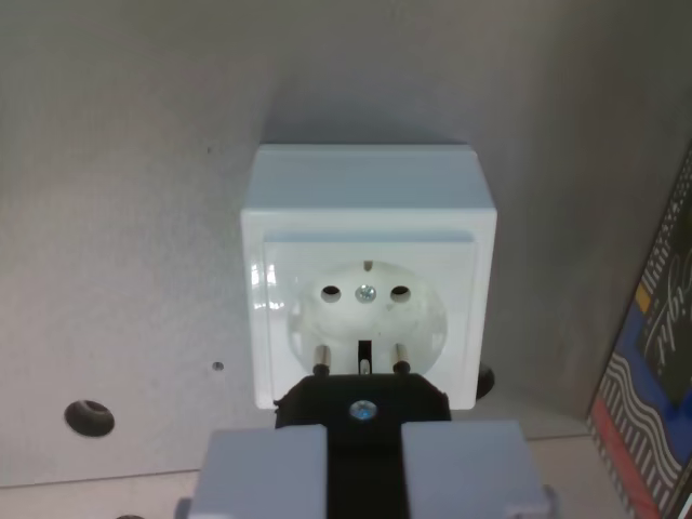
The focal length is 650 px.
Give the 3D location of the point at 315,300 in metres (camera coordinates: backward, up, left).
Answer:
(-0.177, -0.010, 0.008)

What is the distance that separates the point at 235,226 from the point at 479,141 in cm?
7.9

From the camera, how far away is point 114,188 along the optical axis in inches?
7.91

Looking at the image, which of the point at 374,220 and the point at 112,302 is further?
the point at 112,302

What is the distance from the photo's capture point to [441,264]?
0.156m

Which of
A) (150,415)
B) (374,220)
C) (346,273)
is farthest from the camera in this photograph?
(150,415)

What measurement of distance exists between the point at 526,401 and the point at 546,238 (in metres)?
0.066

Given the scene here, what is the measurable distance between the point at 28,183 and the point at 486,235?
0.137 metres

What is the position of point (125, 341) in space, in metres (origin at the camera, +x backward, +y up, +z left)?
(-0.228, -0.027, 0.075)

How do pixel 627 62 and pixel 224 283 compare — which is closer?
pixel 627 62

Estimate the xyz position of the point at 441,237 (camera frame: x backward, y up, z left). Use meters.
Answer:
(-0.154, 0.006, -0.022)

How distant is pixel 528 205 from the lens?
0.202m

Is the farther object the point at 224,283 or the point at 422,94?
the point at 224,283

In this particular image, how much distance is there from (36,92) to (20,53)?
0.011 m

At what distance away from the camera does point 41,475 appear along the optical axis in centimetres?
25.8

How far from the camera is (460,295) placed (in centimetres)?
16.1

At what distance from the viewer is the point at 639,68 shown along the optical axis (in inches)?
7.16

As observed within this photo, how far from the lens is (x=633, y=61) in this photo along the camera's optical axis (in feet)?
0.593

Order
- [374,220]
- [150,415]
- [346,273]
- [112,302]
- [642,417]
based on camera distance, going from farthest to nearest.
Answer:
1. [150,415]
2. [112,302]
3. [642,417]
4. [346,273]
5. [374,220]

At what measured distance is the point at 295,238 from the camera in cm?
15.4

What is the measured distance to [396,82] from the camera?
185 millimetres

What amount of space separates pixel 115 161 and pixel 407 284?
0.094 meters

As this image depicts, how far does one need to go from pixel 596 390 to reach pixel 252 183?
14.8 centimetres
